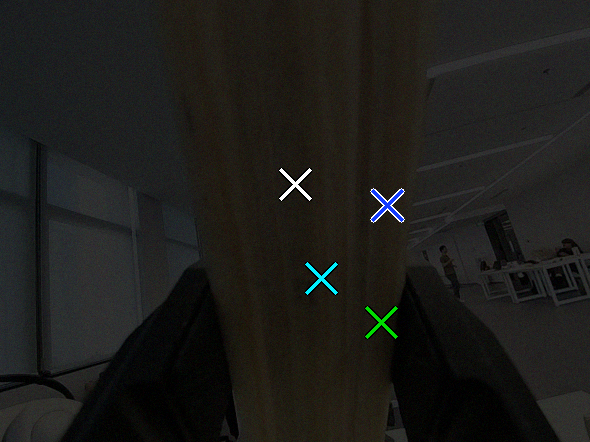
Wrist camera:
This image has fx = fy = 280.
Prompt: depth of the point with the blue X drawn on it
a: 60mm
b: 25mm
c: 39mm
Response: a

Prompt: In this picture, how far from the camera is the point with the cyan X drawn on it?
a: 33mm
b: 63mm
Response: b

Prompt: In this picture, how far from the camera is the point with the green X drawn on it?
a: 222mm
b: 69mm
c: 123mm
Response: b

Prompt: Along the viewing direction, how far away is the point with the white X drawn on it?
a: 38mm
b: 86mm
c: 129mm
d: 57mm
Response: d

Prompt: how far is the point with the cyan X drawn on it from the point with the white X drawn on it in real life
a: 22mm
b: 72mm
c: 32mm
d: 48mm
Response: a

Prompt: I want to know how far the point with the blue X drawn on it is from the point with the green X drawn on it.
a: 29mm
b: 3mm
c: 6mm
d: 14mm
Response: a

